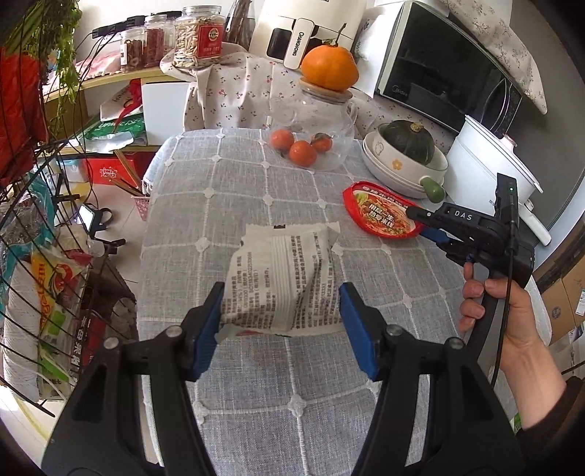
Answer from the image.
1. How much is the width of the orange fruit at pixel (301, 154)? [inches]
About 1.7 in, judging by the image.
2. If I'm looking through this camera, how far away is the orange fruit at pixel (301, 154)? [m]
0.322 m.
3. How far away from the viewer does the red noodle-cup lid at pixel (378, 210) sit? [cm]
Approximately 27.1 cm.
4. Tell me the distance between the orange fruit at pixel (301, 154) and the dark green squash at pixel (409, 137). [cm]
That's roughly 18.5 cm.
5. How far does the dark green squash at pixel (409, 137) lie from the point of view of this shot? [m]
Approximately 0.306 m.
